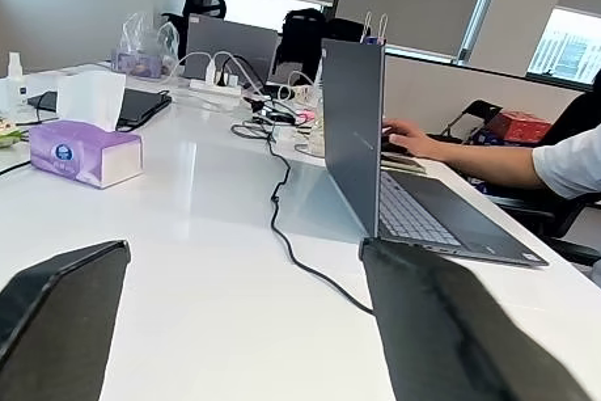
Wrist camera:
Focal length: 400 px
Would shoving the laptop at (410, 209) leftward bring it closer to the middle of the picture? Yes
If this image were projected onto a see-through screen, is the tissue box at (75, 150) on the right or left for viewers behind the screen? Right
